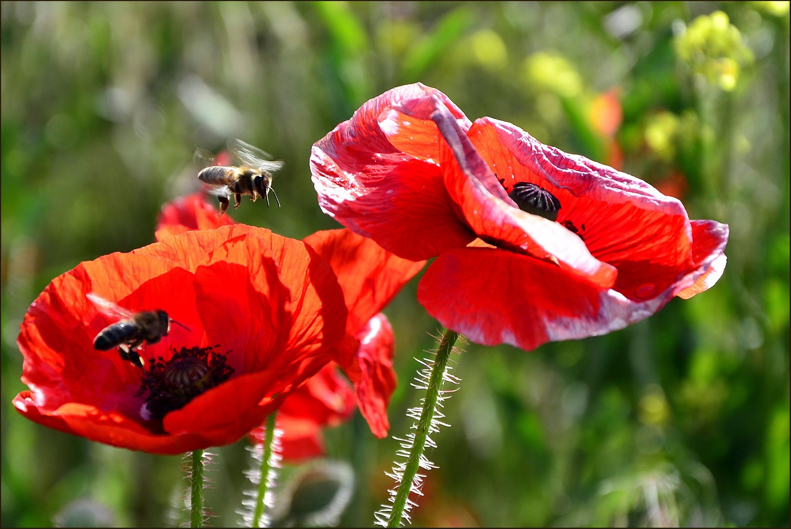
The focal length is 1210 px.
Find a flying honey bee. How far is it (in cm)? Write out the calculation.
Location: (130, 329)
Opposite edges: (102, 329), (188, 329)
Size in the image = 188 - 102 = 86 px
True size ≈ 1.5 cm
Depth = focal length * true size / size in the image = 1210 * 1.5 / 86 = 21.1 cm
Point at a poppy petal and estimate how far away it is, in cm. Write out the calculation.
Location: (522, 299)
Opposite edges: (418, 287), (655, 311)
Size in the image = sqrt((655 - 418)^2 + (311 - 287)^2) = 238 px
True size ≈ 3.8 cm
Depth = focal length * true size / size in the image = 1210 * 3.8 / 238 = 19.3 cm
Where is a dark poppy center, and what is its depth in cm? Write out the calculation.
Location: (182, 378)
Opposite edges: (145, 397), (225, 356)
Size in the image = sqrt((225 - 145)^2 + (397 - 356)^2) = 90 px
True size ≈ 1.7 cm
Depth = focal length * true size / size in the image = 1210 * 1.7 / 90 = 22.9 cm
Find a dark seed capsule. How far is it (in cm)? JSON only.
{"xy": [535, 200], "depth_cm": 21.7}
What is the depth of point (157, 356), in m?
0.233
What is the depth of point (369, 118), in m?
0.212
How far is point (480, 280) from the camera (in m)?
0.196
